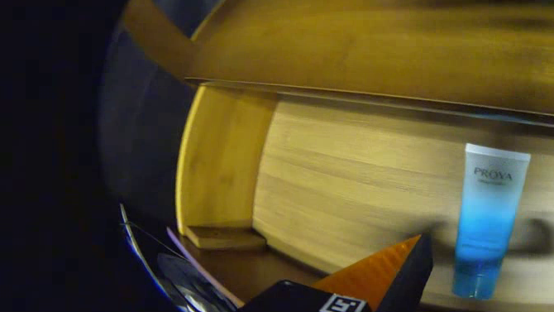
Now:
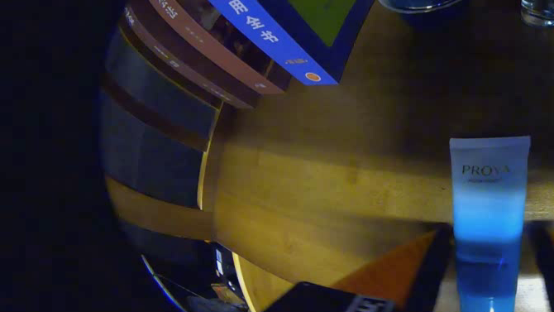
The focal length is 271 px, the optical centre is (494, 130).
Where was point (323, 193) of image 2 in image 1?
out of view
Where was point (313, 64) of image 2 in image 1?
out of view
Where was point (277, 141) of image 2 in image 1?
out of view
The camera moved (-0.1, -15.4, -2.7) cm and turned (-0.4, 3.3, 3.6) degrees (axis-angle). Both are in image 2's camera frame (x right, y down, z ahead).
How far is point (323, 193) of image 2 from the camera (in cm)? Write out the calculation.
In image 1: out of view, so can't triangulate
Estimated depth ≈ 15.6 cm
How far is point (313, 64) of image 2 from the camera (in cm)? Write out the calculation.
In image 1: out of view, so can't triangulate
Estimated depth ≈ 15.6 cm
